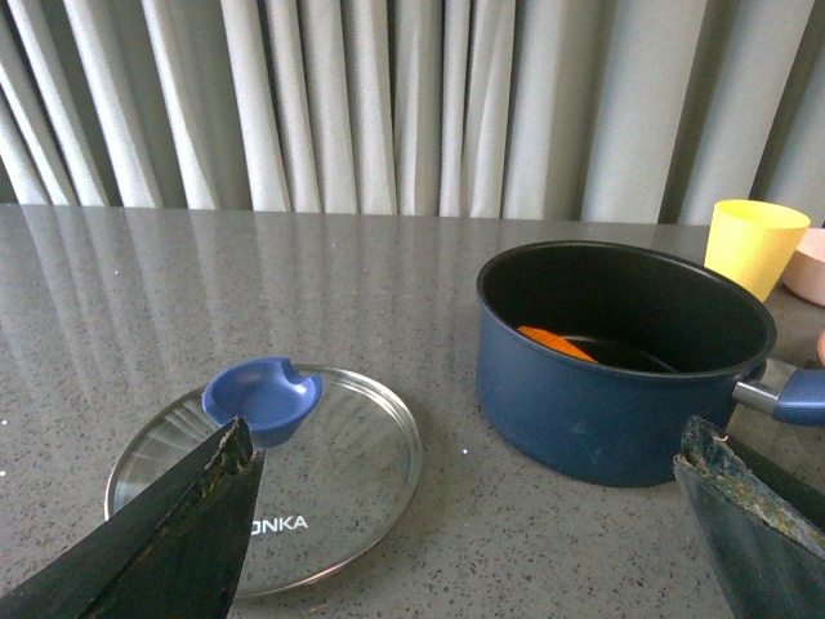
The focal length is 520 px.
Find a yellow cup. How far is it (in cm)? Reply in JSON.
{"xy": [754, 237], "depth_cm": 44.4}
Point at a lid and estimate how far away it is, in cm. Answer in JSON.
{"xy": [339, 482], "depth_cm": 28.8}
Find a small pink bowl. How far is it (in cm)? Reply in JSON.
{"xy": [803, 276], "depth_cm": 49.3}
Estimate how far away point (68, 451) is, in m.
0.305
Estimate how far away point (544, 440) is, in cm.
29.2
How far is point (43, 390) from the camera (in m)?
0.358
